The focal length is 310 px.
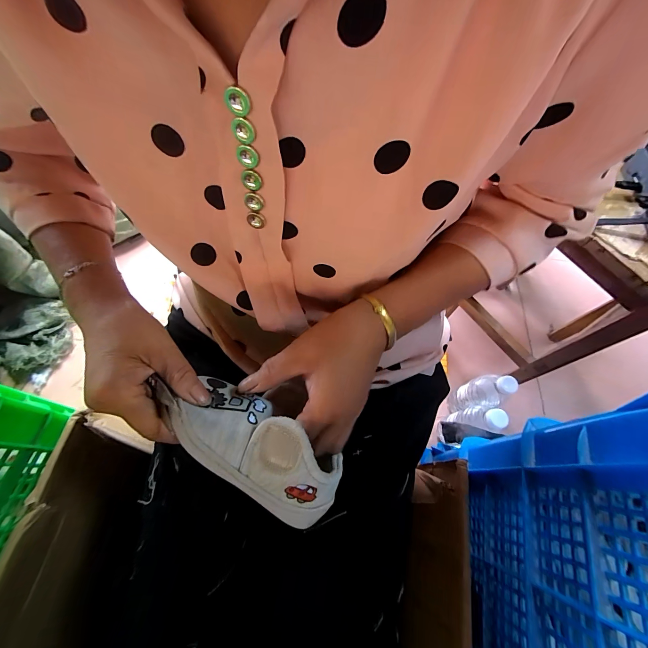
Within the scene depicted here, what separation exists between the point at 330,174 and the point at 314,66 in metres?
0.047

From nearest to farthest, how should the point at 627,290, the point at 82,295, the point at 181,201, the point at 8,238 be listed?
the point at 181,201, the point at 82,295, the point at 627,290, the point at 8,238

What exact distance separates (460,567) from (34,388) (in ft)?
2.871

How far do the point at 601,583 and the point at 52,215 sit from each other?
51.8 cm

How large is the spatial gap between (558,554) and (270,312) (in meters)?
0.341

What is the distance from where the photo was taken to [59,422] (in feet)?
1.286

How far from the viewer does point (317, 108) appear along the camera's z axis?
5.70 inches

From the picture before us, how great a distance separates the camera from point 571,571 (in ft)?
0.872

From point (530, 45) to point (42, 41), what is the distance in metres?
0.218

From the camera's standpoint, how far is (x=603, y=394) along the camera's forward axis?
96.5 centimetres

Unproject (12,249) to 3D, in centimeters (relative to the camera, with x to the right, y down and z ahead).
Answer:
(-67.3, -16.1, 66.4)

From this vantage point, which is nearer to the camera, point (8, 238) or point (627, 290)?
point (627, 290)

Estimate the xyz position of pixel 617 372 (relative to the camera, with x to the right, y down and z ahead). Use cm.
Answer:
(93.9, 15.6, 98.6)

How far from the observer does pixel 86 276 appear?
238 mm

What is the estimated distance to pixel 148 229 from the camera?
0.210 meters

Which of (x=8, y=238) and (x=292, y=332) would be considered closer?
(x=292, y=332)

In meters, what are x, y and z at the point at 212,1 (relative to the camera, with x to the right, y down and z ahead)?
(-0.046, -0.133, 0.127)

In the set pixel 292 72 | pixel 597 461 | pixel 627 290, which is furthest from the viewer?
pixel 627 290

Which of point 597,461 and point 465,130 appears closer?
point 465,130

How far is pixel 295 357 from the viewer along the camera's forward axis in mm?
232

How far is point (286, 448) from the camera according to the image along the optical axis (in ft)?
0.700

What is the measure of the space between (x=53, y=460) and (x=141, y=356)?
0.277 m

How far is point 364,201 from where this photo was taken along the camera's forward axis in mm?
179
